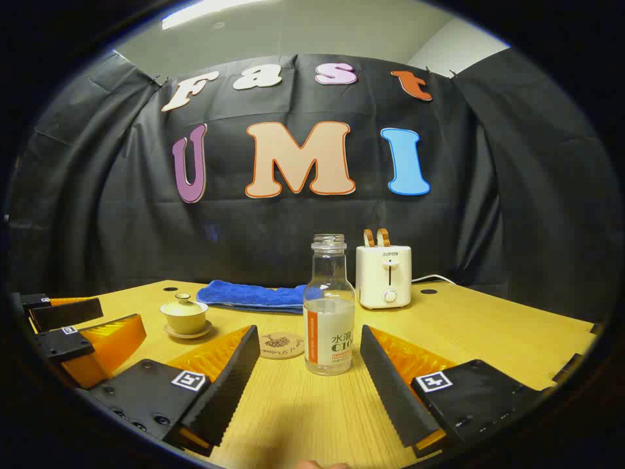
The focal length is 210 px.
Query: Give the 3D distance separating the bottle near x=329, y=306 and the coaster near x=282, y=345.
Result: 15.3 cm.
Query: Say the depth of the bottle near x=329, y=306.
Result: 21.1 cm.
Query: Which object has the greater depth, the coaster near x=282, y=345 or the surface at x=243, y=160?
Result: The surface at x=243, y=160.
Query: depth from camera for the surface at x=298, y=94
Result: 63.4 cm.
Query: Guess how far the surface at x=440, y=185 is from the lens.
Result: 63.5 cm.
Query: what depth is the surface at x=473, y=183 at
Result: 63.8 cm.
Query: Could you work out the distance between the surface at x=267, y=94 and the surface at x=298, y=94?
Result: 12.3 cm.
